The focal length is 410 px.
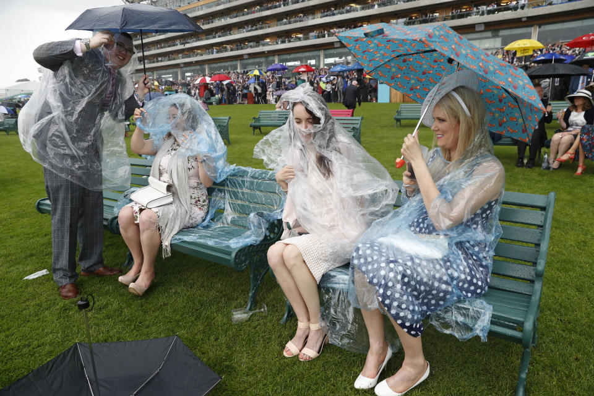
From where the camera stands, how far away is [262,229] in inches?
125

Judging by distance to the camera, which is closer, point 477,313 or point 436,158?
point 477,313

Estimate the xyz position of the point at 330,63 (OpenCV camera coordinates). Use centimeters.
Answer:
(367, -1492, 4509)

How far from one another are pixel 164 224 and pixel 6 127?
18.8 metres

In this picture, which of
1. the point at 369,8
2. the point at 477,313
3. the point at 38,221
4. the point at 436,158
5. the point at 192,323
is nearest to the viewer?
the point at 477,313

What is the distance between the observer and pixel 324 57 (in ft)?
151

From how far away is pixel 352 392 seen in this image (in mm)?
2340

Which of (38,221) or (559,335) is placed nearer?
(559,335)

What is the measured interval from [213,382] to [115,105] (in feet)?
8.13

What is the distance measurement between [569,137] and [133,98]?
7.09 m

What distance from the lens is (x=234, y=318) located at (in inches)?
121

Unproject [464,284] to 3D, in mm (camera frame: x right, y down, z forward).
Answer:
(889, 457, 2152)

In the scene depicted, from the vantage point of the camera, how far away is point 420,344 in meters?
2.24

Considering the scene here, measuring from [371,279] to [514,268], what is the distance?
3.17 feet

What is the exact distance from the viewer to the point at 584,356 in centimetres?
253

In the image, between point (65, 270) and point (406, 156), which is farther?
point (65, 270)

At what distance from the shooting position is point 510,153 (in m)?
9.03

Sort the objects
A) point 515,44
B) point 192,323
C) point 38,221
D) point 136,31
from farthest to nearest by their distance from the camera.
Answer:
1. point 515,44
2. point 38,221
3. point 136,31
4. point 192,323

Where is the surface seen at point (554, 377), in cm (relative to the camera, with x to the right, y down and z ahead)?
(151, 105, 238)

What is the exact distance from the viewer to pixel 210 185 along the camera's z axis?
3.74 m

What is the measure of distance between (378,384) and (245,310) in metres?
1.23

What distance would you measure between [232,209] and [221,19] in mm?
62349

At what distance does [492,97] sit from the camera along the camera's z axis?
2.48m
